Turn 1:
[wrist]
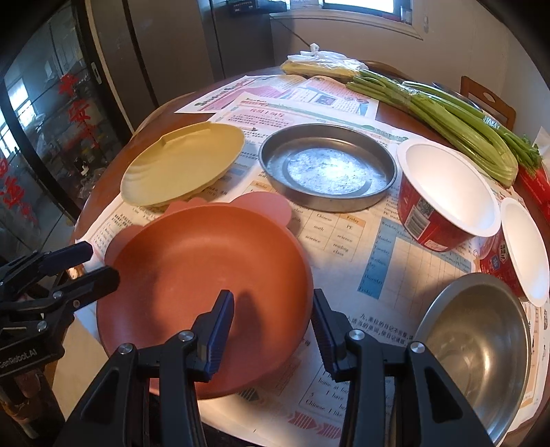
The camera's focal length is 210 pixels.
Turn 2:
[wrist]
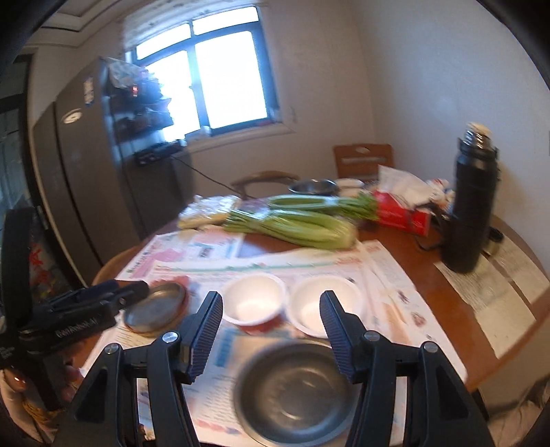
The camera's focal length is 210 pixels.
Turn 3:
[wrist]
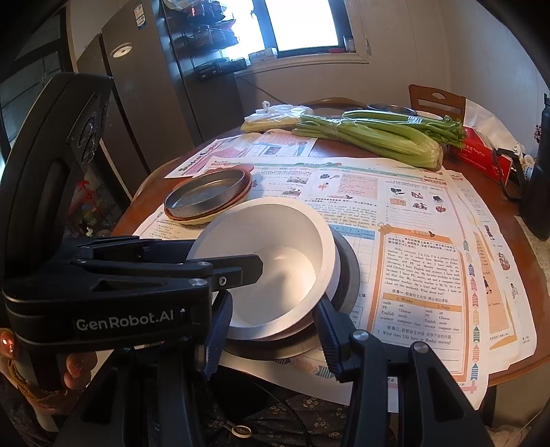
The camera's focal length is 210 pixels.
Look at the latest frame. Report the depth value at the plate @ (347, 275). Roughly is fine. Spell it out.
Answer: one hundred fifty-one millimetres
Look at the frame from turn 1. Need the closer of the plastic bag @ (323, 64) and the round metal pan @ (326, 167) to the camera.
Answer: the round metal pan
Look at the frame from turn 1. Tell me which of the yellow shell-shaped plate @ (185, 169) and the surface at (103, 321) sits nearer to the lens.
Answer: the surface at (103, 321)
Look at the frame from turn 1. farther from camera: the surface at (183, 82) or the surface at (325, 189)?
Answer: the surface at (183, 82)
